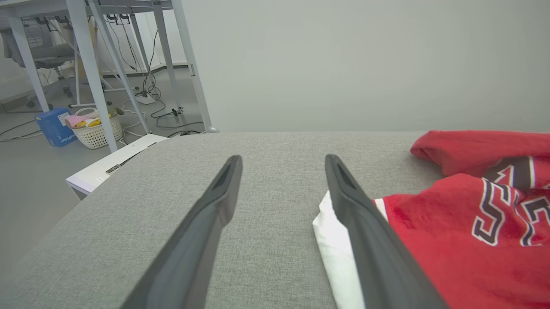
- Tell me the distance from the viewpoint to the spot at (371, 51). No need to be exact. Say it as you would aloud.
- Five hundred twenty-two millimetres.
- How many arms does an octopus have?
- An octopus has eight arms.
- Which is closer to the camera if you compare the spot at (324, 140) and the spot at (300, 18)?
- The spot at (324, 140).
- For my depth test, please say which of the spot at (313, 252) and the blue box located at (56, 126) is the farther object.
- The blue box located at (56, 126).
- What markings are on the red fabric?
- It has dark letter-like or number-like shapes outlined in white.
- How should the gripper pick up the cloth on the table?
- It should pinch a loose fold or edge of the cloth and lift slowly so that it doesn't snag or slip.
- which one is more distant the white basket located at (96, 129) or the spot at (163, 80)
- The spot at (163, 80).
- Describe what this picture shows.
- Two gripper fingers reach over a grey surface with a red and white cloth on the right, while a basket, a blue container, cables and table legs are visible on the floor in the background.
